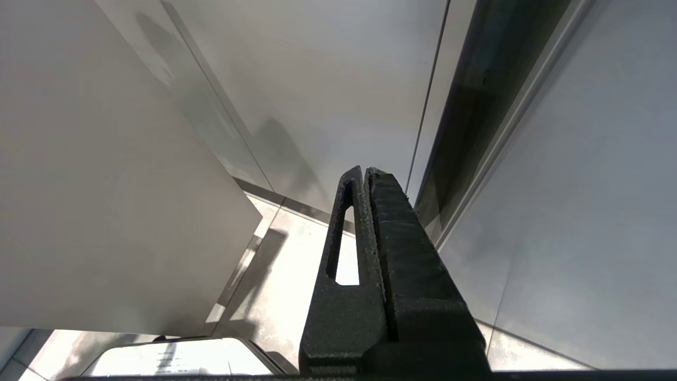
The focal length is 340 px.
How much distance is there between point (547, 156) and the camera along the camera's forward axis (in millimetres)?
291

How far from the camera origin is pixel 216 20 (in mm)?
359

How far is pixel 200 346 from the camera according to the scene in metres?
0.58

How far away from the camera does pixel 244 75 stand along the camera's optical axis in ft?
1.43

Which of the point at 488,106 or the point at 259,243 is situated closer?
the point at 488,106

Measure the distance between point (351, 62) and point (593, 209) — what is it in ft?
0.86

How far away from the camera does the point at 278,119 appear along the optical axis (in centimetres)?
50.8

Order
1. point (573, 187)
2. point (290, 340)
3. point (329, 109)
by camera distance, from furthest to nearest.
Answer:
point (290, 340) > point (329, 109) > point (573, 187)

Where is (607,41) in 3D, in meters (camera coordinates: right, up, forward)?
(0.157, 0.088, 0.195)

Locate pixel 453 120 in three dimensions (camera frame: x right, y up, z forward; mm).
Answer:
(122, 76, 360)

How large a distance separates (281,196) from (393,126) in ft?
2.05

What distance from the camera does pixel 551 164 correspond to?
294 mm

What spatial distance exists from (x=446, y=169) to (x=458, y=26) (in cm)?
21.9

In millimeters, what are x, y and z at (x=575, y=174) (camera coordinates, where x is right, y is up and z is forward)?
(203, 15, 288)

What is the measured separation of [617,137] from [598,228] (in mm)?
128

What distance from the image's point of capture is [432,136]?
0.39 m

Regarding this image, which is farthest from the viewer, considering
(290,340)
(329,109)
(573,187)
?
(290,340)

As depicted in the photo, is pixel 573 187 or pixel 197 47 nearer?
pixel 573 187

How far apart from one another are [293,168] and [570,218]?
1.516ft

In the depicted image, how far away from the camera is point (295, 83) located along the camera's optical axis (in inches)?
15.85

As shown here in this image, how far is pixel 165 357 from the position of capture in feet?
1.90

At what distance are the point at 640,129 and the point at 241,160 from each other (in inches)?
26.85

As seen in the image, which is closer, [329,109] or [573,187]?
[573,187]
